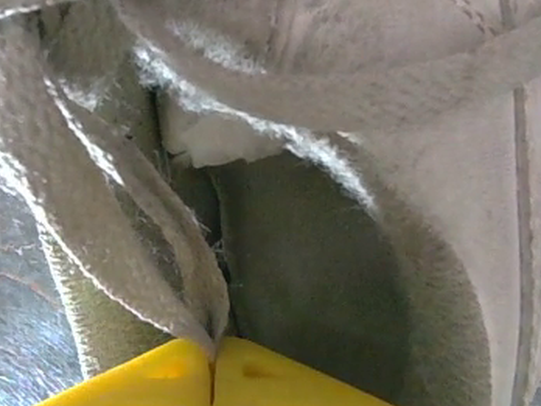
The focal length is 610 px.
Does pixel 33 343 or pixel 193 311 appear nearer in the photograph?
pixel 193 311

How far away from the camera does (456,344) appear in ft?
0.29

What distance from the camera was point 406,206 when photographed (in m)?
0.08

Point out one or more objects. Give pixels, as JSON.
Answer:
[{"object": "frayed lace strand", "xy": [103, 193]}]

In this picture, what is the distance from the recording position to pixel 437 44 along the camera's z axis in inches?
3.10

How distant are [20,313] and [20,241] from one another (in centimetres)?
3.7

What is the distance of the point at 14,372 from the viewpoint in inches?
11.31

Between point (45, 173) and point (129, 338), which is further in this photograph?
point (129, 338)

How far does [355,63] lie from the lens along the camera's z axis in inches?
2.98

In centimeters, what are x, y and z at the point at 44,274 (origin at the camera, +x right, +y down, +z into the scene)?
(-9.6, 3.0, 25.4)

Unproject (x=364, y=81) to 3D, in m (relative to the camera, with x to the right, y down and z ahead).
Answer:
(0.011, -0.015, 0.074)

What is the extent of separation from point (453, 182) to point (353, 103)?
0.02 metres

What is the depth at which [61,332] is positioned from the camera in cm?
26.1

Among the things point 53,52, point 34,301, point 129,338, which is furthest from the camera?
point 34,301

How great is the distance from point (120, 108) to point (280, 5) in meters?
0.03

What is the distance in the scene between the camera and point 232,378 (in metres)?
0.08

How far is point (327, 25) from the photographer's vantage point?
0.07 m

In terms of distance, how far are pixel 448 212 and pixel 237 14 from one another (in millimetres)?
38
